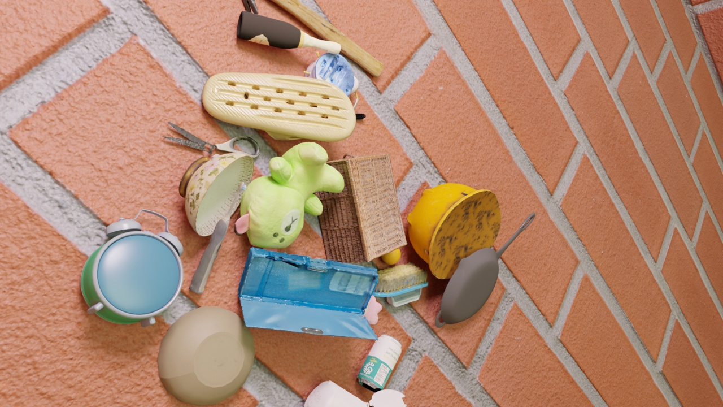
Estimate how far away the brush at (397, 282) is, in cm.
104.4
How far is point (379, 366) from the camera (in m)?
0.97
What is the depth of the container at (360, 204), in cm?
96.0
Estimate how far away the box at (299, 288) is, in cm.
84.7
